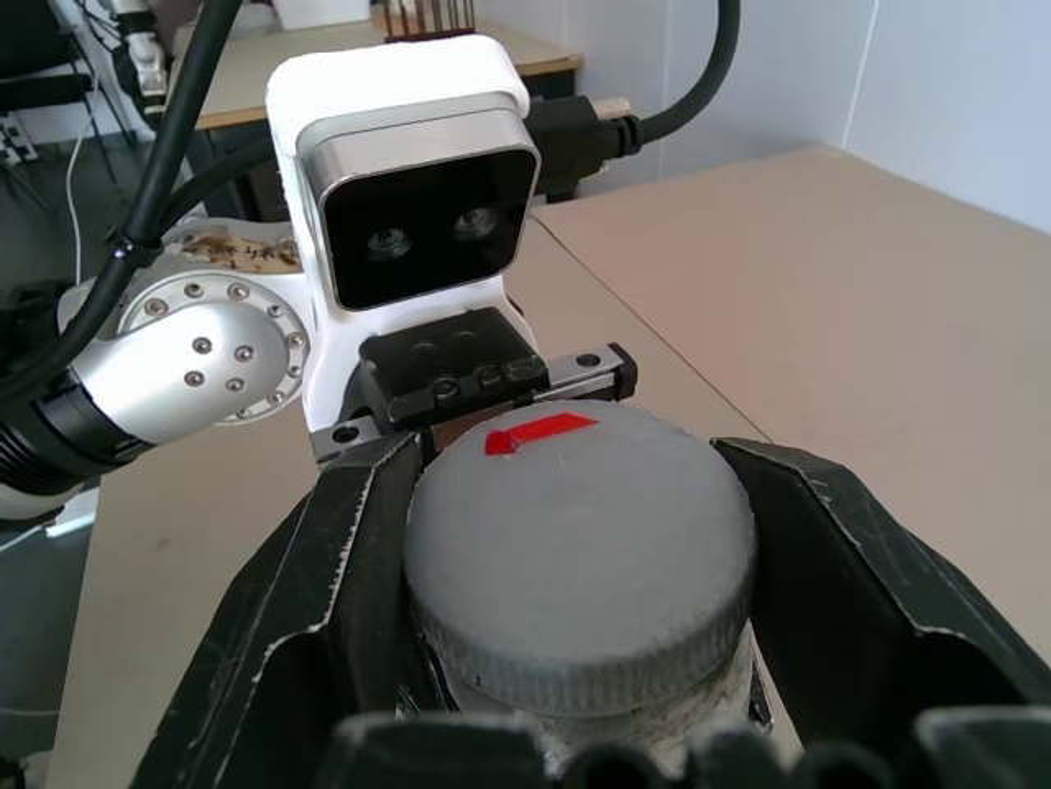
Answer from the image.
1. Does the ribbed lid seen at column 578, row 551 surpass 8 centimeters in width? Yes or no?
no
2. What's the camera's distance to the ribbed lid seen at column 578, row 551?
8.0 centimeters
